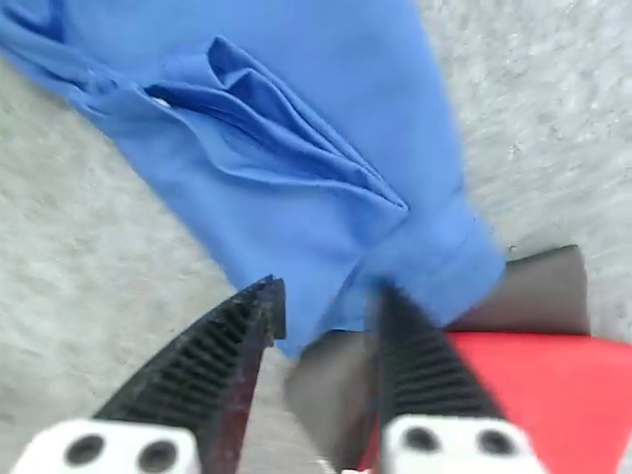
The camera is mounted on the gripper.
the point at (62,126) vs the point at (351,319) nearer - the point at (62,126)
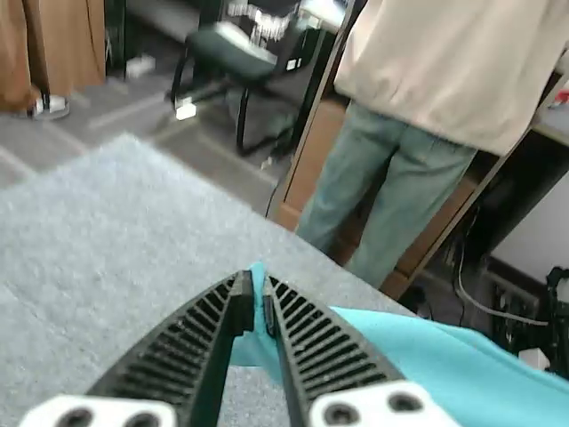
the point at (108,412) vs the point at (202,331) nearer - the point at (108,412)
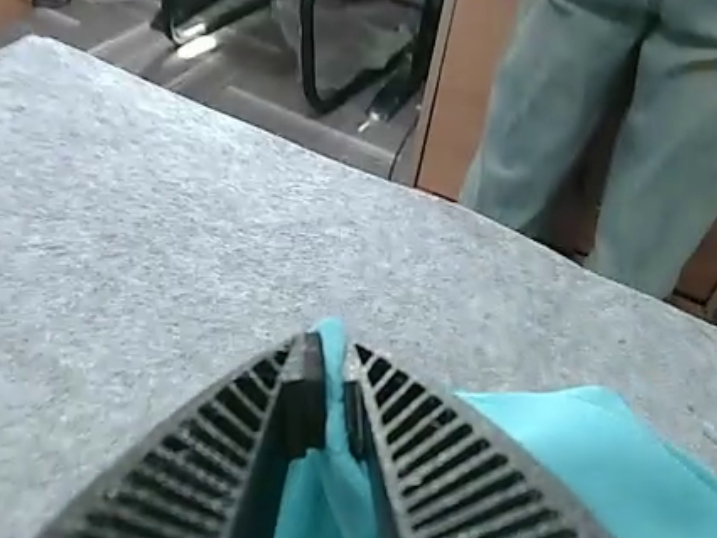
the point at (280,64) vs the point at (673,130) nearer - the point at (673,130)
